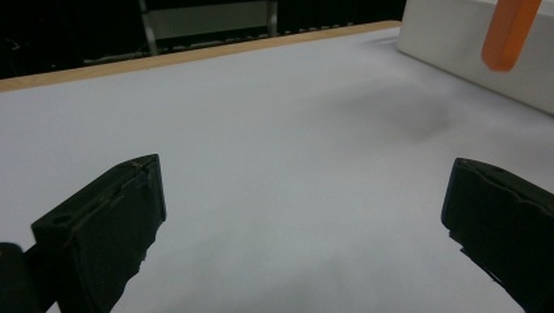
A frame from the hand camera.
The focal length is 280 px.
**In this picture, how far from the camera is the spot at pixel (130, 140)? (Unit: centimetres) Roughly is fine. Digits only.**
26

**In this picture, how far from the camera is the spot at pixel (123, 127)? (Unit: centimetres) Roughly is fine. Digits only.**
28

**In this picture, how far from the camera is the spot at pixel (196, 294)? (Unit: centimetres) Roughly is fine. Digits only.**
16

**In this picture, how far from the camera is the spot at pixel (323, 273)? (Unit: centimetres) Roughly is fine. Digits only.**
17

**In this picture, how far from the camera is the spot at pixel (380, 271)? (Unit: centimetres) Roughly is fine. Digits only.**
17

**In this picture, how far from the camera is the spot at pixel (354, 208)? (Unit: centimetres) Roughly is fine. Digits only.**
21

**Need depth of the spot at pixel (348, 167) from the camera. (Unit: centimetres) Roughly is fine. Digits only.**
24

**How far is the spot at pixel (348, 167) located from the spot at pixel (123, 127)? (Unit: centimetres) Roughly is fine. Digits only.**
22

